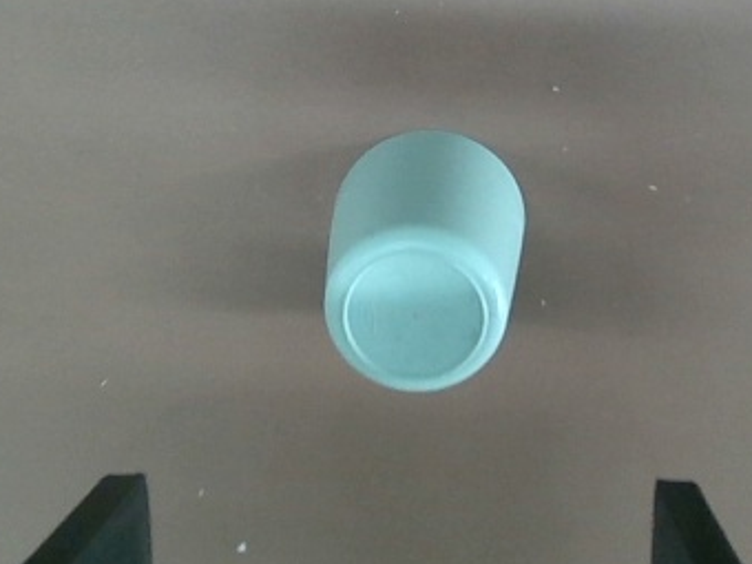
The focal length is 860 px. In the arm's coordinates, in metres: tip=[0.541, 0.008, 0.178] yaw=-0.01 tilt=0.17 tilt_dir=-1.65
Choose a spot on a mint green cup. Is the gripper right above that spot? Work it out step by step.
Mint green cup: pixel (430, 209)
Spot straight below the gripper: (431, 303)
Gap right in the image ~ 0.000 m
Gap up in the image ~ 0.023 m
Image right, in the arm's axes = (cos(yaw), sin(yaw)) = (cos(-0.01), sin(-0.01)) = (1.000, -0.010)
Image up, in the arm's axes = (-sin(yaw), cos(yaw)) = (0.010, 1.000)
Move = gap right * image right + gap up * image up = 0.000 * (1.000, -0.010) + 0.023 * (0.010, 1.000) = (0.000, 0.023) m
New position = tip + move = (0.541, 0.008) + (0.000, 0.023) = (0.541, 0.031) m
Distance to move = sqrt(0.000**2 + 0.023**2) = 0.023 m
Lined up (within 0.02 m)? 0.023 >= 0.02, so no
